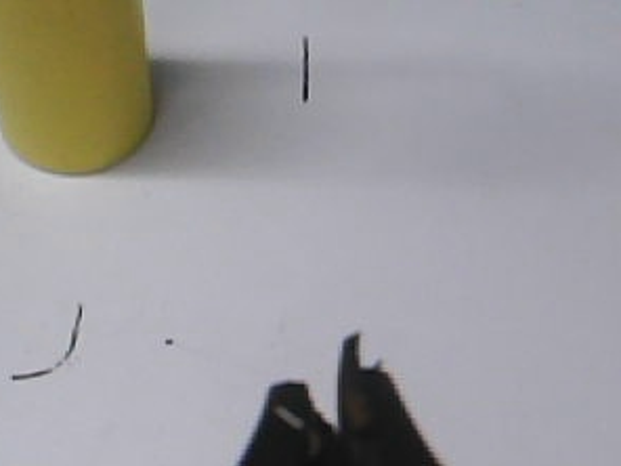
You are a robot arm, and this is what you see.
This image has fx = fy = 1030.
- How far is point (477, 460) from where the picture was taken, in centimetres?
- 36.8 cm
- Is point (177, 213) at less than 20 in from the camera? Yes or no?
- yes
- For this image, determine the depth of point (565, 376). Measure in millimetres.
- 387 mm
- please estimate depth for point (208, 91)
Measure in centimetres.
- 44.7 cm
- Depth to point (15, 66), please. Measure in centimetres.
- 36.0 cm
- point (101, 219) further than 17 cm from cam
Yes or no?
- yes
